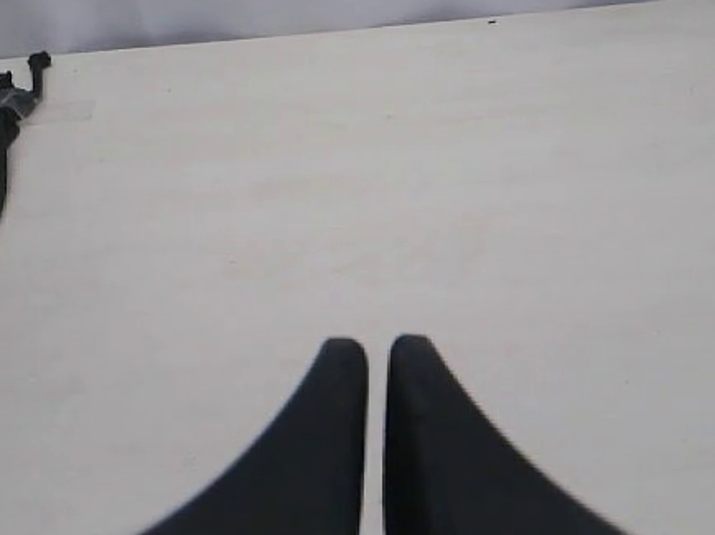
Could you estimate how far point 348,191 is from the camera? -> Somewhere near 496 millimetres.
How far does point 684,134 lie from the point of view of this shot? -> Roughly 524 millimetres from the viewpoint.
Is point 116,89 further away from the camera than point 157,224? (Y/N) -> Y
Of the two, point 439,33 and point 285,252, which is closest to the camera? -> Point 285,252 is closer to the camera.
For this image, determine the depth of point 397,122. -> I'd estimate 559 millimetres.
Point 116,89 is how far from point 157,224? -> Straight line: 201 millimetres.
